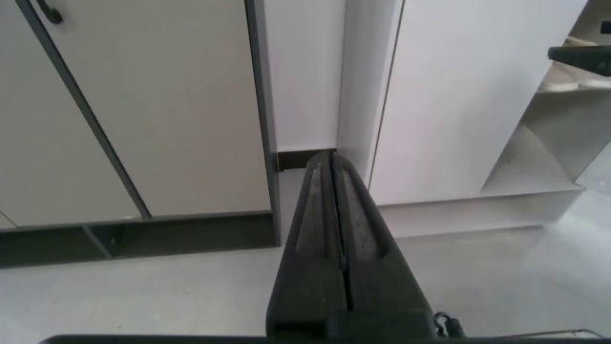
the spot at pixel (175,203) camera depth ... 22.5 inches
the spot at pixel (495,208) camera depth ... 29.2 inches
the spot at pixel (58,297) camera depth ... 24.5 inches
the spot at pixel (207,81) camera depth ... 16.6 inches
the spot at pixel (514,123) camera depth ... 20.5 inches
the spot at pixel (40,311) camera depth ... 23.8 inches
